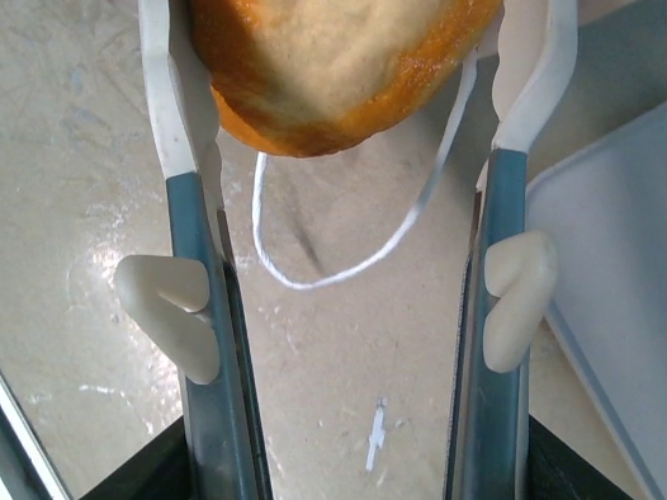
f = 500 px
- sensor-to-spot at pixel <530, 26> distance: 10.4cm
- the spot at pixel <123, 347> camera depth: 25.3cm
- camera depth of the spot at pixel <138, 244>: 25.4cm
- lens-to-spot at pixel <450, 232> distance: 24.8cm
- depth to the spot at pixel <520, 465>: 7.1cm
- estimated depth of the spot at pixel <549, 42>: 9.6cm
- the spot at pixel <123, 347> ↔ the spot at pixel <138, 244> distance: 5.3cm
